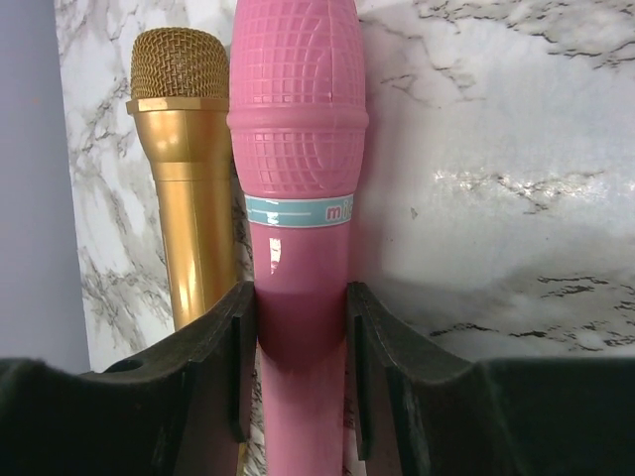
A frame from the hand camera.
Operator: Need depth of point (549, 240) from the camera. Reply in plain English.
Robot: Maybe 10.5 centimetres.
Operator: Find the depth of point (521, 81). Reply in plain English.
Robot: It's 10.5 centimetres away.
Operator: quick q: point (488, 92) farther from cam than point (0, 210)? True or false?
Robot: false
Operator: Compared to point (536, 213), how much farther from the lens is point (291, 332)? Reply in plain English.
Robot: Just about 2.3 centimetres.
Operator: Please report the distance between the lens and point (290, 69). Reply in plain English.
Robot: It's roughly 10.3 centimetres from the lens.
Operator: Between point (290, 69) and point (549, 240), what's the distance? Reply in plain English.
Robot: It's about 8.4 centimetres.
